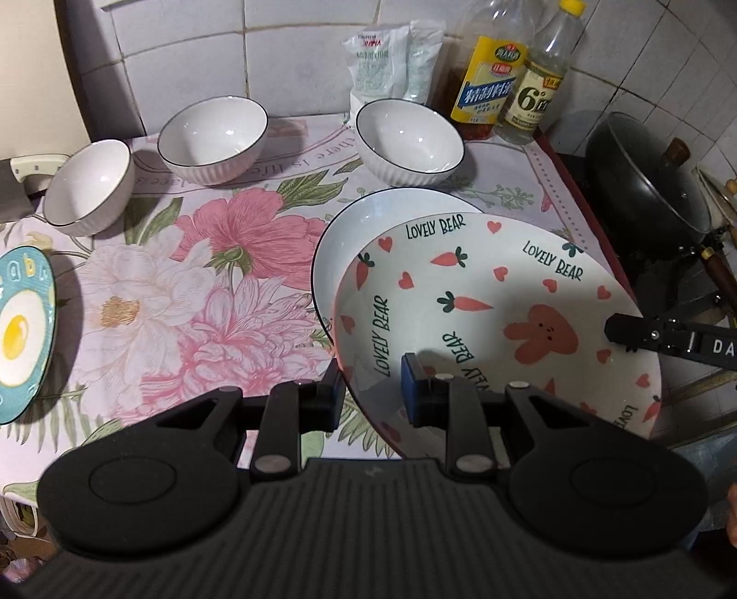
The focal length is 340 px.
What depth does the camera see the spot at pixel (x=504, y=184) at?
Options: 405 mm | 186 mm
405 mm
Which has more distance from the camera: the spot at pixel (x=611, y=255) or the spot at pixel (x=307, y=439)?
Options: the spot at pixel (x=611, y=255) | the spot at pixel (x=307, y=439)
the spot at pixel (x=611, y=255)
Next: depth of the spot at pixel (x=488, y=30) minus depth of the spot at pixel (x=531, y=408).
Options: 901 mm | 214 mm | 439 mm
214 mm
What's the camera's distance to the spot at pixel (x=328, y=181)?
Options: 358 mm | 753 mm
358 mm
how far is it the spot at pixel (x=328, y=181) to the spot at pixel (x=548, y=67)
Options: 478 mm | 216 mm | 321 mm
321 mm
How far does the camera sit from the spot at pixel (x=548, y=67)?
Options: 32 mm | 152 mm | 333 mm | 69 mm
333 mm
